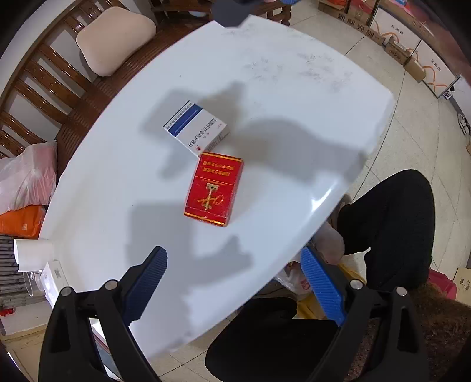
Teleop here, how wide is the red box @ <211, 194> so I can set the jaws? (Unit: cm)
Around 5.7 cm.
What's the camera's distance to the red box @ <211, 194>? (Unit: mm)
Around 220 mm.
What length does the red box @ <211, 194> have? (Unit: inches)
Around 3.4 in.
